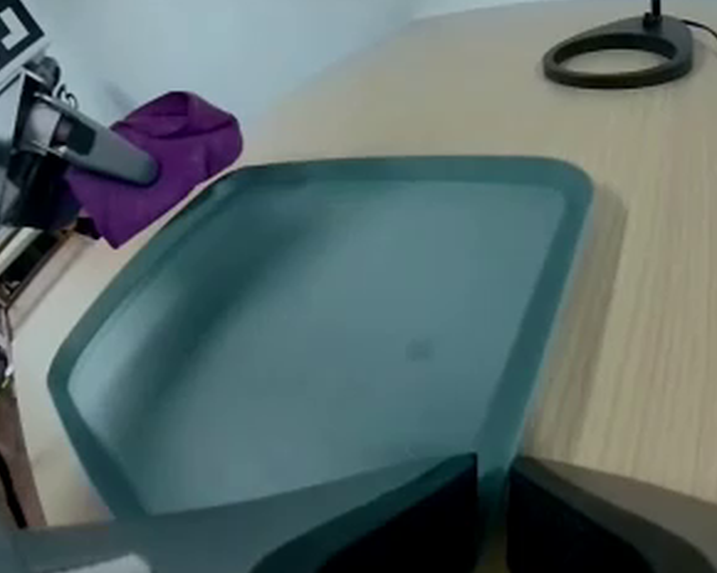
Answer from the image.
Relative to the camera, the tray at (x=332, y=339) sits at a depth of 17.2 centimeters.
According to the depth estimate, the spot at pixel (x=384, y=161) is 23.5 centimeters from the camera.
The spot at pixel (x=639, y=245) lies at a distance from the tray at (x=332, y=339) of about 14.4 centimeters.
